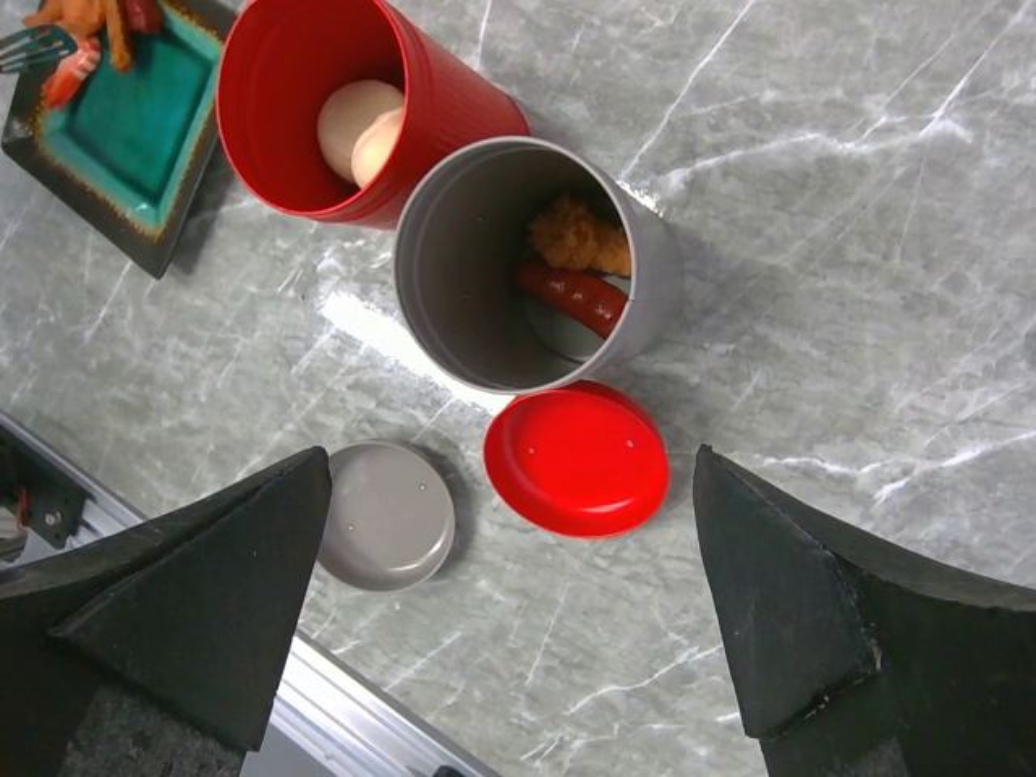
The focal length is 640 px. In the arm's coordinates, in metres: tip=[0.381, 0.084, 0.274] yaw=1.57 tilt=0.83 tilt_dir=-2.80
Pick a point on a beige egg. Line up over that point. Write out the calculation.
Beige egg: at (358, 104)
Where the gripper would land: (673, 371)
Gap right in the image ≈ -0.161 m
Gap up in the image ≈ 0.151 m
Image right, in the arm's axes = (cos(yaw), sin(yaw)) = (cos(1.57), sin(1.57)) = (0.001, 1.000)
Image up, in the arm's axes = (-sin(yaw), cos(yaw)) = (-1.000, 0.001)
Move = gap right × image right + gap up × image up = -0.161 × (0.001, 1.000) + 0.151 × (-1.000, 0.001) = (-0.151, -0.161) m
Goal = tip + move = (0.381, 0.084) + (-0.151, -0.161) = (0.230, -0.077) m
Length of the move = √((-0.151)² + (-0.161)²) = 0.221 m
Lined up before moving (within 0.02 m)? 0.221 ≥ 0.02, so no
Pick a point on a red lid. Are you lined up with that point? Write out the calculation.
Red lid: at (573, 454)
Where the gripper would land: (673, 371)
Gap right in the image ≈ -0.059 m
Gap up in the image ≈ -0.053 m
Image right, in the arm's axes = (cos(yaw), sin(yaw)) = (cos(1.57), sin(1.57)) = (0.001, 1.000)
Image up, in the arm's axes = (-sin(yaw), cos(yaw)) = (-1.000, 0.001)
Move = gap right × image right + gap up × image up = -0.059 × (0.001, 1.000) + (-0.053) × (-1.000, 0.001) = (0.053, -0.059) m
Goal = tip + move = (0.381, 0.084) + (0.053, -0.059) = (0.434, 0.025) m
Length of the move = √(0.053² + (-0.059)²) = 0.079 m
Lined up (within 0.02 m)? 0.079 ≥ 0.02, so no
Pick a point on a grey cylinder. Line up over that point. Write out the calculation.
Grey cylinder: at (465, 219)
Where the gripper would land: (673, 371)
Gap right in the image ≈ -0.091 m
Gap up in the image ≈ 0.083 m
Image right, in the arm's axes = (cos(yaw), sin(yaw)) = (cos(1.57), sin(1.57)) = (0.001, 1.000)
Image up, in the arm's axes = (-sin(yaw), cos(yaw)) = (-1.000, 0.001)
Move = gap right × image right + gap up × image up = -0.091 × (0.001, 1.000) + 0.083 × (-1.000, 0.001) = (-0.083, -0.091) m
Goal = tip + move = (0.381, 0.084) + (-0.083, -0.091) = (0.298, -0.007) m
Length of the move = √((-0.083)² + (-0.091)²) = 0.123 m
Lined up before moving (within 0.02 m)? 0.123 ≥ 0.02, so no
